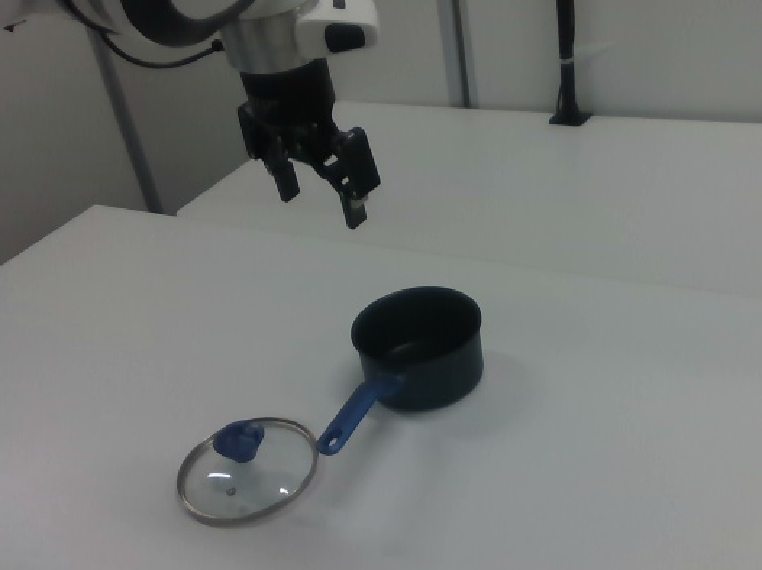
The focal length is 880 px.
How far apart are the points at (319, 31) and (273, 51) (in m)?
0.041
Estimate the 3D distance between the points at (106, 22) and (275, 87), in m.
0.145
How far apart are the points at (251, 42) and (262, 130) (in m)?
0.153
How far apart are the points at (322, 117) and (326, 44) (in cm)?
7.1
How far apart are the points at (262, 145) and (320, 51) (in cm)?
17.0
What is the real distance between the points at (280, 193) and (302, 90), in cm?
15.7
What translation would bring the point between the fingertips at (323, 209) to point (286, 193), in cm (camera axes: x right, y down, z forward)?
-3.9, -1.7, 1.3
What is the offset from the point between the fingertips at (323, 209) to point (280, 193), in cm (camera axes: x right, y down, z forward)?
-4.5, -1.7, 1.0
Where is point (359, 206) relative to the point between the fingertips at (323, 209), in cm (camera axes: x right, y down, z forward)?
4.0, 0.2, -4.6
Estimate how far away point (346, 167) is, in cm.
77.1
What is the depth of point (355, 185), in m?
0.781
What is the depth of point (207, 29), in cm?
63.2
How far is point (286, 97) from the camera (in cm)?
73.9
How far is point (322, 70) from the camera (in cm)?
74.9
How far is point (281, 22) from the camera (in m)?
0.691
